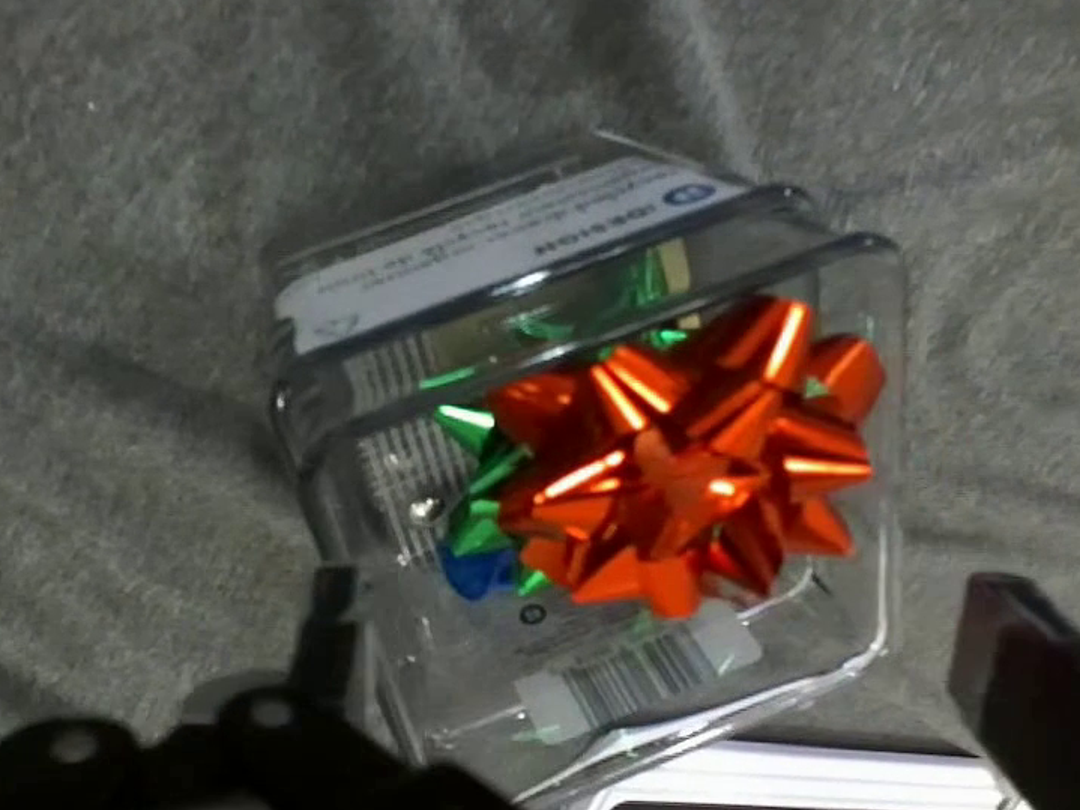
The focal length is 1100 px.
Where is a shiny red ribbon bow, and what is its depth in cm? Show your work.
Pixel: (693, 448)
Edge pixels: (505, 531), (869, 413)
Span in the image = sqrt((869 - 505)^2 + (531 - 413)^2) = 383 px
True span ≈ 6.3 cm
Distance from the camera = focal length * true span / span in the image = 1100 * 6.3 / 383 = 18.1 cm
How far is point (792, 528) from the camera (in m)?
0.183
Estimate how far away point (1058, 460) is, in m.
0.366
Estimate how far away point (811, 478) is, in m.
0.177
